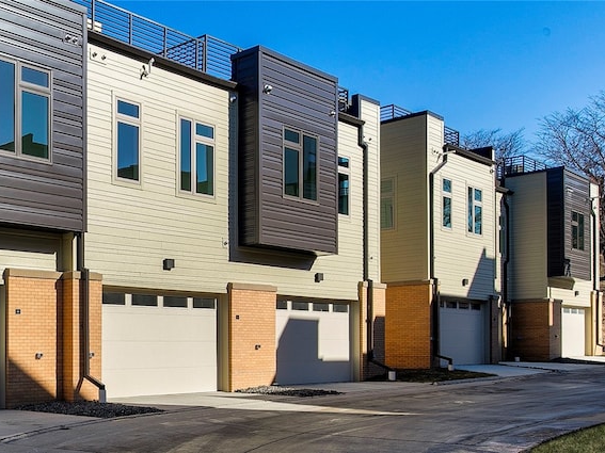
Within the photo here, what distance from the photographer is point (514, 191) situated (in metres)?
34.6

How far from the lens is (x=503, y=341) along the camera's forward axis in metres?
32.3

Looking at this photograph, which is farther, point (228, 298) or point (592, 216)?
point (592, 216)

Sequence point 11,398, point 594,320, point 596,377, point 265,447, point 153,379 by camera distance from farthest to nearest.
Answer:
1. point 594,320
2. point 596,377
3. point 153,379
4. point 11,398
5. point 265,447

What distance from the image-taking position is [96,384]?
15758mm

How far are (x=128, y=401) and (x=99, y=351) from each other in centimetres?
120

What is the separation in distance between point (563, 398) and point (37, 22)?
43.9ft

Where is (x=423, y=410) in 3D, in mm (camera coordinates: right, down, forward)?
(2244, 3435, 15214)

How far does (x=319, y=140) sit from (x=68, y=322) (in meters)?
8.60

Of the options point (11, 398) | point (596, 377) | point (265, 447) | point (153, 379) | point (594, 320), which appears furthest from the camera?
point (594, 320)

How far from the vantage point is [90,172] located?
16.6m

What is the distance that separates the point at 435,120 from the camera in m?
27.9

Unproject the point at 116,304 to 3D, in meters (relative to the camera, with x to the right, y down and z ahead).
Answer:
(-3.93, 1.65, 17.34)

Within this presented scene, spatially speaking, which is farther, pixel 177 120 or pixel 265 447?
pixel 177 120

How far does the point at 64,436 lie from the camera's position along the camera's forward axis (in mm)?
11608

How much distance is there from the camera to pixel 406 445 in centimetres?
1094

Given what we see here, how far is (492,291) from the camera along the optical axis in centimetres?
3099

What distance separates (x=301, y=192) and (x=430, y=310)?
26.7 ft

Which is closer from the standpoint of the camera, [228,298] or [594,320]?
[228,298]

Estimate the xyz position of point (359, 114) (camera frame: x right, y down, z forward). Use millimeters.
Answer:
(1672, -3312, 24169)

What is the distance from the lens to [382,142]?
93.4 ft

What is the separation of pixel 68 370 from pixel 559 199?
23860 millimetres

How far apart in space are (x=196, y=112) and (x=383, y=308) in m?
8.88
